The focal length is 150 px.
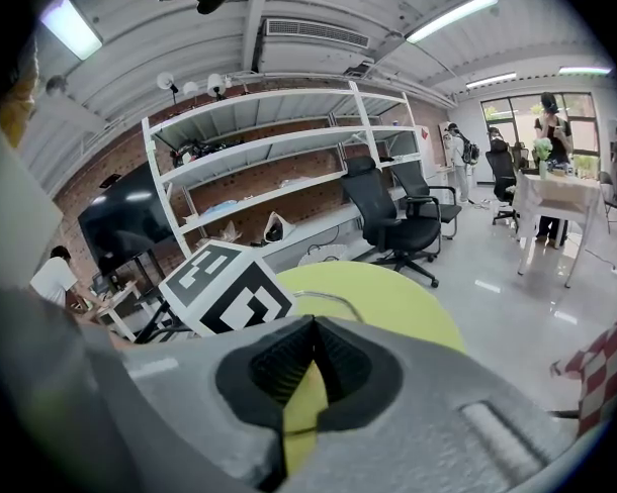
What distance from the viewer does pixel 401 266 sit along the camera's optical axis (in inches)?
50.72

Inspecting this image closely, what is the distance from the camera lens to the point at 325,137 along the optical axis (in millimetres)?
1388

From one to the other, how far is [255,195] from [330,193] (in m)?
1.043

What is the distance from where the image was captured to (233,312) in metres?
0.092

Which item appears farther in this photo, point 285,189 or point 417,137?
point 417,137

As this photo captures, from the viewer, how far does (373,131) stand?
1462 millimetres

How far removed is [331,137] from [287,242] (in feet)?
4.053

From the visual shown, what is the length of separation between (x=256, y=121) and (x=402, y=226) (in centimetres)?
188.1

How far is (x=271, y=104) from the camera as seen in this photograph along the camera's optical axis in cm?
112.5

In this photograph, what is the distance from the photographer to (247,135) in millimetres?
1509

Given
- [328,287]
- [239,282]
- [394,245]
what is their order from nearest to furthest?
[239,282], [328,287], [394,245]

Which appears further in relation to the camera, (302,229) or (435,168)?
(435,168)

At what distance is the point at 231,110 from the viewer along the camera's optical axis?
3.267 ft

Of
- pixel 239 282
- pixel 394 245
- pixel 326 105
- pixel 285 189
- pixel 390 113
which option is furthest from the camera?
pixel 390 113

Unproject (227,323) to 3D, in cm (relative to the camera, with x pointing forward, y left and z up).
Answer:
(8.8, 5.4, -5.1)

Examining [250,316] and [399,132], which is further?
[399,132]

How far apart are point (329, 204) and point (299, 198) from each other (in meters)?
0.454

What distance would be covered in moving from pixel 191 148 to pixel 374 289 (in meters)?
1.545

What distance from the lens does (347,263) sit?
1.590 feet

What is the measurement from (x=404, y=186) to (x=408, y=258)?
76.9 centimetres

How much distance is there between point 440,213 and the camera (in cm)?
114.2

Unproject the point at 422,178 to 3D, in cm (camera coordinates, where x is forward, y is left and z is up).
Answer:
(155.1, -143.4, 85.1)

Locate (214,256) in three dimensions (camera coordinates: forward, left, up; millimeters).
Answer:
(112, 75, -8)
